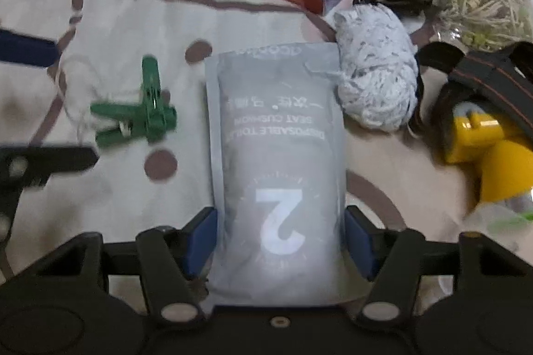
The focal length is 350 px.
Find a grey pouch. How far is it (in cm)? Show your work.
Location: (276, 159)
Edge pixels: (211, 180), (345, 172)
Size in pixels = √((345 - 211)² + (180 - 172)²) = 134 px
True size ≈ 5.7 cm
Distance = focal length × true size / size in pixels = 350 × 5.7 / 134 = 14.9 cm
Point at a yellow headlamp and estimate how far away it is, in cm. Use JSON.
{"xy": [507, 155], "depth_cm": 15.4}
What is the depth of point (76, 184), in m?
0.184
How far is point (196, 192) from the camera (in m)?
0.183
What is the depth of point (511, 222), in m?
0.139
